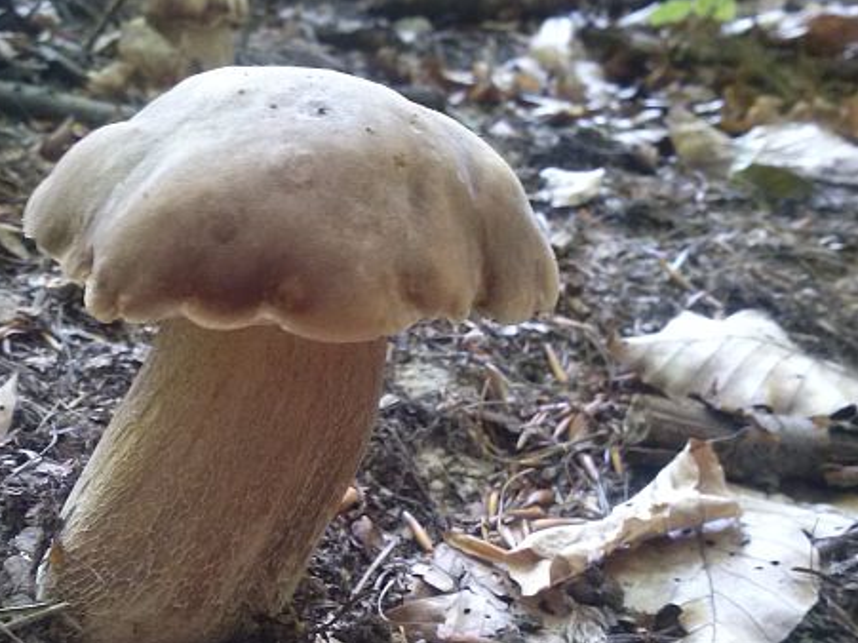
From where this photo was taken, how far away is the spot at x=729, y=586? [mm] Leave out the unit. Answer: 361
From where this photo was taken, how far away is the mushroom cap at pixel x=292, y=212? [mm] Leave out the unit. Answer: 254
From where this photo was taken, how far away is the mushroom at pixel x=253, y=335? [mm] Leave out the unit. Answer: 282
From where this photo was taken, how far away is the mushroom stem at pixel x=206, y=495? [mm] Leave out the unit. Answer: 294
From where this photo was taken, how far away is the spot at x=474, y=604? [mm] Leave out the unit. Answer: 355
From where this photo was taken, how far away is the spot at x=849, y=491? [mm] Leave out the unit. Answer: 413
